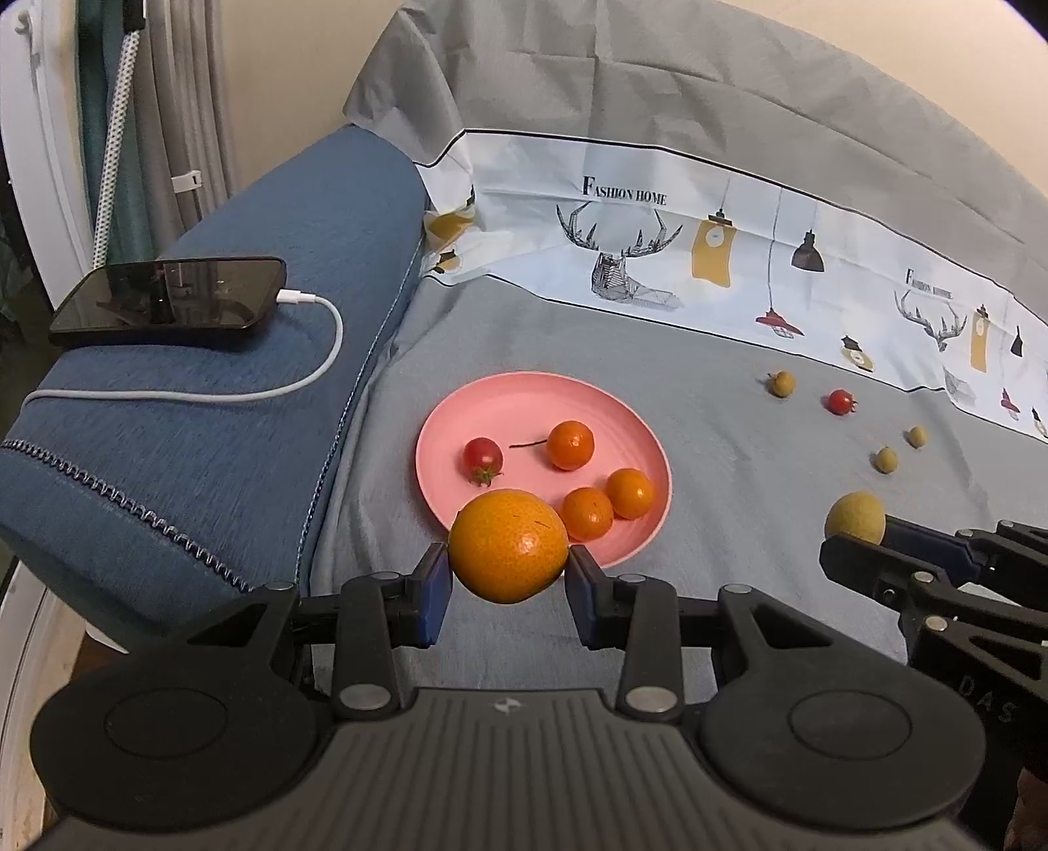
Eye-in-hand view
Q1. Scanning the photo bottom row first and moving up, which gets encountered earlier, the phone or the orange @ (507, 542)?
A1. The orange.

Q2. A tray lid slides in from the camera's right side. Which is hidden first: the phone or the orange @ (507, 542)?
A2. The orange.

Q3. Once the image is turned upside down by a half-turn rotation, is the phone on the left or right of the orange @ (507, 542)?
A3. Right.

